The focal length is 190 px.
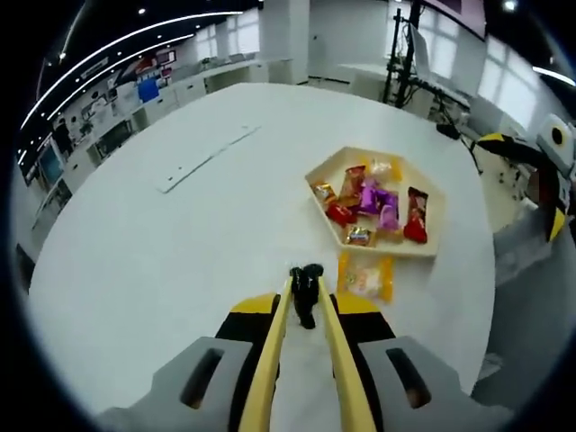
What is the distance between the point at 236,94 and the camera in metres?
0.70

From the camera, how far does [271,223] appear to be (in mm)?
249

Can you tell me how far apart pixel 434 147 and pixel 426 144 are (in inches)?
1.06

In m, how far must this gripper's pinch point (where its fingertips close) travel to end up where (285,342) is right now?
0.08

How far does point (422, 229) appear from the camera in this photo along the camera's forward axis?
0.710ft

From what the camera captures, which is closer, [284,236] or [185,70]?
[284,236]

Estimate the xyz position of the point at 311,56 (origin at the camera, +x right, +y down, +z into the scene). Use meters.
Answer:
(0.234, -3.805, 3.443)

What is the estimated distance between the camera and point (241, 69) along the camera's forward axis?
2137 mm

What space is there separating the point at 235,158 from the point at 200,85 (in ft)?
7.29

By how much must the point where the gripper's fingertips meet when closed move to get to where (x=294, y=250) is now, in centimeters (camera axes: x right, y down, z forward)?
(-0.6, -0.6, 9.9)

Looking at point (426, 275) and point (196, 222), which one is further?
point (196, 222)

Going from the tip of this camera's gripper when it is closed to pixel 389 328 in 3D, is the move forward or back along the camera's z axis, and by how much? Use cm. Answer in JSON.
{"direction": "back", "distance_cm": 5.9}

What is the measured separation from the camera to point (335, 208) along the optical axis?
235mm

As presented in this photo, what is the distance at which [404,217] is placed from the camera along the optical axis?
244 mm

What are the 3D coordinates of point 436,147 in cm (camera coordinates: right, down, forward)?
(37.6, -18.5, 41.0)

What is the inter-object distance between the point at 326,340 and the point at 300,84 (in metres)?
4.61

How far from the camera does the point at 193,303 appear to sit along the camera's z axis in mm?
175

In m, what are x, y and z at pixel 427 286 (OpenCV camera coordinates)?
(0.155, 0.090, 0.184)

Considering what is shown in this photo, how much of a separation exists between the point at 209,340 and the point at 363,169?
0.935ft

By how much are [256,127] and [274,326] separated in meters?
0.47

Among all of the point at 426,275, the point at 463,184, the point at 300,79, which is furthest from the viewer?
the point at 300,79

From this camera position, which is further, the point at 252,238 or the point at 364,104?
the point at 364,104

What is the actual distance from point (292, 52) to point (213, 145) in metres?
4.00

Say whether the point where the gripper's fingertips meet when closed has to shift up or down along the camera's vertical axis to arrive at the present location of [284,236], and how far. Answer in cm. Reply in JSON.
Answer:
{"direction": "up", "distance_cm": 2.2}

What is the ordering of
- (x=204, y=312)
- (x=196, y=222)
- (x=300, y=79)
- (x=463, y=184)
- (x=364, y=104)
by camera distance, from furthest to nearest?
(x=300, y=79), (x=364, y=104), (x=463, y=184), (x=196, y=222), (x=204, y=312)

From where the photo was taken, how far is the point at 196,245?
22.5cm

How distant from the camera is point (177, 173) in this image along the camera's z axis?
1.077 ft
